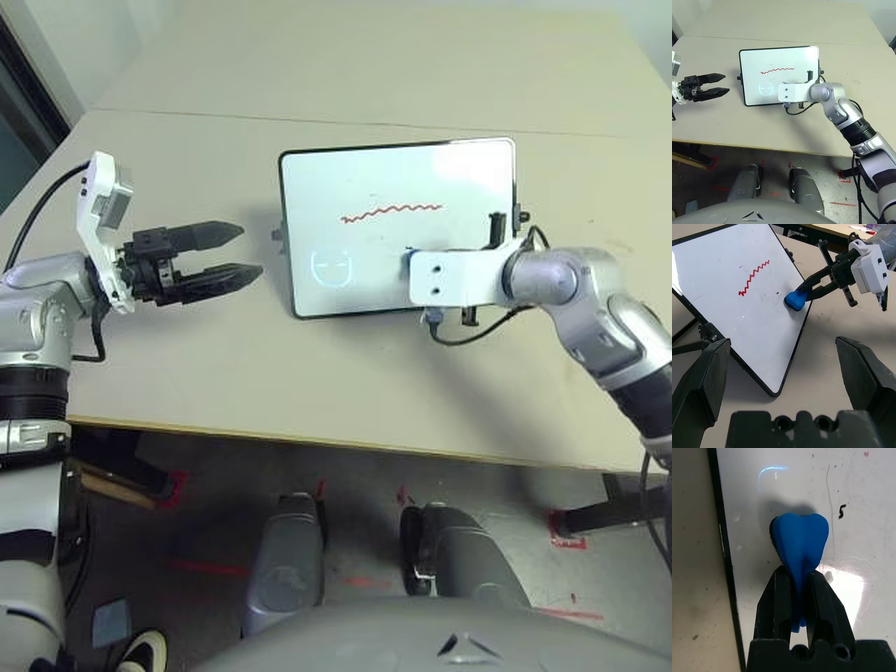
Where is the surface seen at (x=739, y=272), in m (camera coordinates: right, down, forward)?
(-0.034, -0.047, 0.136)

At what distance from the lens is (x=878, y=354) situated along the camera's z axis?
191 millimetres

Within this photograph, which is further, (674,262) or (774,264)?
(774,264)

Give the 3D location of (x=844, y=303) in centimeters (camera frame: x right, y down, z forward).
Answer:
(8.0, -4.3, 25.0)

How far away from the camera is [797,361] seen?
160 millimetres

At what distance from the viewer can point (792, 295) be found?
181 mm

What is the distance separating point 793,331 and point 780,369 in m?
0.05

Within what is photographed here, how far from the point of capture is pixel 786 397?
13.4cm

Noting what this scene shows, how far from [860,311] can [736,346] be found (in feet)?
0.61

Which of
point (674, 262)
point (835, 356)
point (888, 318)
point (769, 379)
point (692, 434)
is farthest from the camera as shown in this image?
point (888, 318)

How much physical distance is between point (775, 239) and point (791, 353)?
0.13 metres

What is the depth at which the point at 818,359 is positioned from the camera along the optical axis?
0.17m

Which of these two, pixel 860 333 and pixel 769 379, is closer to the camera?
pixel 769 379

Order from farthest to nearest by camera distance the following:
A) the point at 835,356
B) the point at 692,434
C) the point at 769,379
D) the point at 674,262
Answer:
the point at 835,356 → the point at 769,379 → the point at 674,262 → the point at 692,434

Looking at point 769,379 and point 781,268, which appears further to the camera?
point 781,268

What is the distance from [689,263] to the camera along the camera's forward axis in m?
0.10

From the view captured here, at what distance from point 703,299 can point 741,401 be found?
0.241ft

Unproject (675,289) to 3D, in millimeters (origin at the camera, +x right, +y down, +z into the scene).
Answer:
(-55, -24, 90)

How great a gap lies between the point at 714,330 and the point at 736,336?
0.68 inches

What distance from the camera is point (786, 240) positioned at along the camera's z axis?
0.40 m

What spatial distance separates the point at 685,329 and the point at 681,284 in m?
0.07

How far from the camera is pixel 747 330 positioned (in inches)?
4.88

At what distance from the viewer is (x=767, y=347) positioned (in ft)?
0.45
